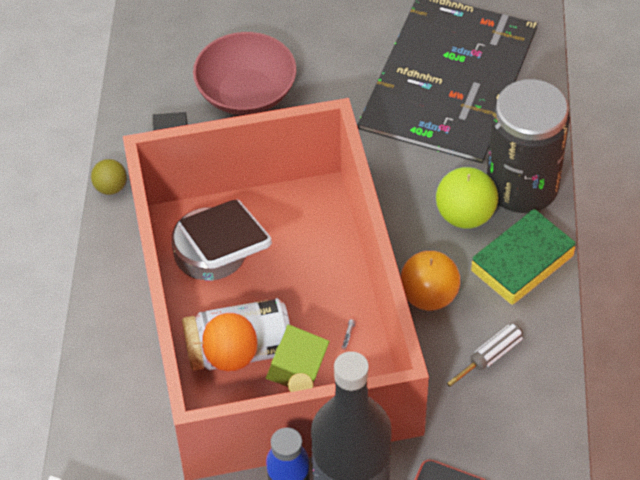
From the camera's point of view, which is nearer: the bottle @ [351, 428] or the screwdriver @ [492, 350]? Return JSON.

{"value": "bottle"}

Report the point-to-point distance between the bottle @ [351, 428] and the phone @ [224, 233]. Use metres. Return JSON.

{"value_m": 0.37}

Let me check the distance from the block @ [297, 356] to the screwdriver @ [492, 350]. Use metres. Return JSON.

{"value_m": 0.23}

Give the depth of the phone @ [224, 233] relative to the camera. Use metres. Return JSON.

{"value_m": 1.85}

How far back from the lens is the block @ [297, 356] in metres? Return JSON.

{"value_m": 1.77}

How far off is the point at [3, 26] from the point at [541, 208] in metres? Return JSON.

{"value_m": 1.36}

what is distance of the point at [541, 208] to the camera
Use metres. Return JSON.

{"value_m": 1.97}

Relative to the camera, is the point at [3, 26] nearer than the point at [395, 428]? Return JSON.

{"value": false}

